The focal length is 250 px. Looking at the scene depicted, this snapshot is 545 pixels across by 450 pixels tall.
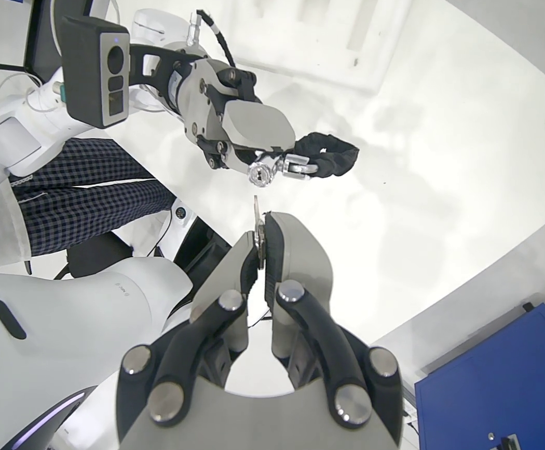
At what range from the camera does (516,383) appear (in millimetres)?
716

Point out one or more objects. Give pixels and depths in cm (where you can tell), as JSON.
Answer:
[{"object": "flat metal key", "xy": [257, 224]}, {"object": "blue cabinet", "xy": [512, 398], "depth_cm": 69.2}]

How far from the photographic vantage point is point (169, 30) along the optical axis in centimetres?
28.5

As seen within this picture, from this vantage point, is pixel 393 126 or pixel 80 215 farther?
pixel 80 215

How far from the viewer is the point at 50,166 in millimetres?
719

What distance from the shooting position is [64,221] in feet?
2.457

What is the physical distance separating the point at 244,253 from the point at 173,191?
60.7 cm

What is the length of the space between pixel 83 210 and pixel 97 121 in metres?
0.797

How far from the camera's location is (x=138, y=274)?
1.852 feet

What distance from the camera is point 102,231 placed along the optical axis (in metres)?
0.899

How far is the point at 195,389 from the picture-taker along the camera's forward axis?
5.8cm

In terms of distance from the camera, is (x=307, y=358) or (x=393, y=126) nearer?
(x=307, y=358)

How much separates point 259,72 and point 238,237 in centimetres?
36.2

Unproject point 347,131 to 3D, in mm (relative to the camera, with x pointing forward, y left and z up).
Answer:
(463, -136, 173)

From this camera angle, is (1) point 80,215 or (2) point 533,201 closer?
(2) point 533,201

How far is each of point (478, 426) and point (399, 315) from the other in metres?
0.634

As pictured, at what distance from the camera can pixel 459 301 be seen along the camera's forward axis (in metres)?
1.047

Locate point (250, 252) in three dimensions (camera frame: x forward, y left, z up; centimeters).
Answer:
(11.3, 1.1, -1.3)
